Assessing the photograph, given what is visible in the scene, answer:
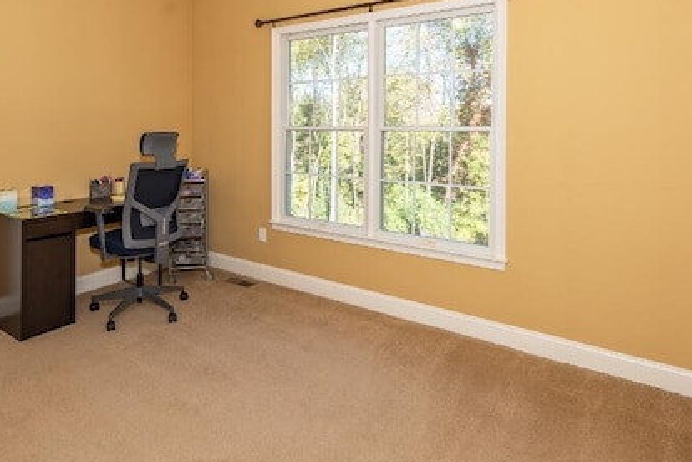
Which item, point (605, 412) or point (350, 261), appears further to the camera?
point (350, 261)

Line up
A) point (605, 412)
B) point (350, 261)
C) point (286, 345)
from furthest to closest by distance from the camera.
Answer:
point (350, 261) > point (286, 345) > point (605, 412)

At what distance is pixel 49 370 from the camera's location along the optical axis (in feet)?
9.02

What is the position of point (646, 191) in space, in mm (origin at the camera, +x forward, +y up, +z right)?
(2945, 219, 1542)

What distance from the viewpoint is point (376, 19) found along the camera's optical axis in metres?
3.64

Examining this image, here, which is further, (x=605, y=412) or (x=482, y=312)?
(x=482, y=312)

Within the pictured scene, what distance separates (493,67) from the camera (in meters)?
3.26

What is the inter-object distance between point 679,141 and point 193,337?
115 inches

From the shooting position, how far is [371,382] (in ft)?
9.45

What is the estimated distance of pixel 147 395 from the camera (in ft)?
8.45

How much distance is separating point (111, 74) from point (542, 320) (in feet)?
12.0

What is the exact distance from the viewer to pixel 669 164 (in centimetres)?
287

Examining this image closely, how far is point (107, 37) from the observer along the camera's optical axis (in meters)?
3.95

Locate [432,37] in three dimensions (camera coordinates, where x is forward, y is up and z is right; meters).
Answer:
(3.51, 1.31, 0.57)

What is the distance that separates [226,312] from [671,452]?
2588 millimetres

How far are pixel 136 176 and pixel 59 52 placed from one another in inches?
52.8

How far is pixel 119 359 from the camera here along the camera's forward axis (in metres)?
2.94

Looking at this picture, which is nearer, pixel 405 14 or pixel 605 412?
pixel 605 412

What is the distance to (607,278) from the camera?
311 centimetres

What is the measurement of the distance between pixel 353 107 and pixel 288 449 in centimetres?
255

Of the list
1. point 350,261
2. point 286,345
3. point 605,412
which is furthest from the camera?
point 350,261

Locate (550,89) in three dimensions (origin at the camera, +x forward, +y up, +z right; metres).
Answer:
(3.12, 0.82, 1.16)

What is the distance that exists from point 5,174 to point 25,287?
0.91m
